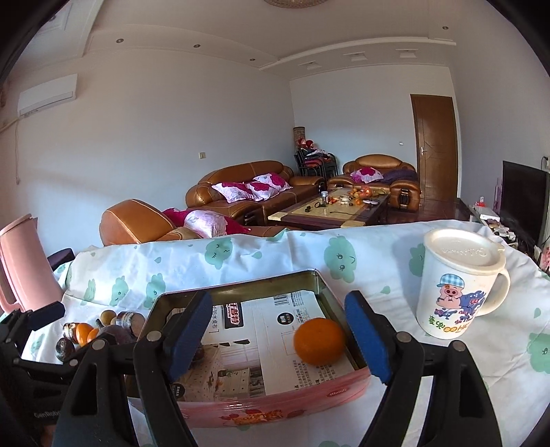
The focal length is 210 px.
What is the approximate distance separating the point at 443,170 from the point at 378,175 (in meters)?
1.55

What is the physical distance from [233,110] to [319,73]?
89.32 inches

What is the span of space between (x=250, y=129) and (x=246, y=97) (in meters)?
0.64

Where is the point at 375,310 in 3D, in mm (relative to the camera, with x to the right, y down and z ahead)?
(118, 88, 222)

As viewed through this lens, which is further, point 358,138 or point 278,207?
point 358,138

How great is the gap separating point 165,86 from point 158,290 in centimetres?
293.1

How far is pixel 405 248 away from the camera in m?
0.26

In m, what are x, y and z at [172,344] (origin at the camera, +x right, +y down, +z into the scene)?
(-0.040, 0.042, 0.067)

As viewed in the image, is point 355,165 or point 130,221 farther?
point 355,165

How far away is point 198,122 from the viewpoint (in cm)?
249.1

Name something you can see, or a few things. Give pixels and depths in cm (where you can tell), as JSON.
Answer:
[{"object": "white lidded cartoon mug", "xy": [461, 285]}, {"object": "pink tin box", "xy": [275, 409], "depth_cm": 10.9}, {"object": "orange", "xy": [319, 341], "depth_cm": 15.9}, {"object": "pink jug", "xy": [20, 261]}]

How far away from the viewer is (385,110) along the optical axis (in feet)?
10.32

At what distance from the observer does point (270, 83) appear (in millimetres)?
3472

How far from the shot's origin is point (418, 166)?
3244mm

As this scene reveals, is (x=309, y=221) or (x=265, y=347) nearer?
(x=265, y=347)

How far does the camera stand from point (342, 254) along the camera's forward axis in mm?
276

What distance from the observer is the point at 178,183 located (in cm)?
244.8

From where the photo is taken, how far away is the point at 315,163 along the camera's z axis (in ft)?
12.45
